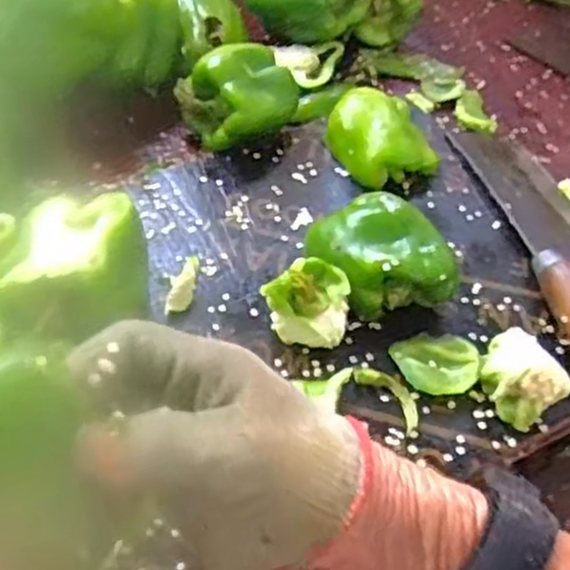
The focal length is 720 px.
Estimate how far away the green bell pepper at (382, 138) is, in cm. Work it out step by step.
Opposite edges: (348, 90), (403, 184)
True size ≈ 8.5 cm
Apparent size = √((403 - 348)² + (184 - 90)²) = 109 px
Distance = focal length × true size / apparent size = 720 × 8.5 / 109 = 56.1 cm
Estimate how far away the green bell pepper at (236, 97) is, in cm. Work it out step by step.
Opposite edges: (181, 113), (291, 73)
True size ≈ 9.2 cm
Apparent size = √((291 - 181)² + (113 - 73)²) = 117 px
Distance = focal length × true size / apparent size = 720 × 9.2 / 117 = 56.6 cm
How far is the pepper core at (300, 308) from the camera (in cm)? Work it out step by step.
Opposite edges: (305, 257), (305, 347)
True size ≈ 5.6 cm
Apparent size = 347 - 257 = 90 px
Distance = focal length × true size / apparent size = 720 × 5.6 / 90 = 44.8 cm
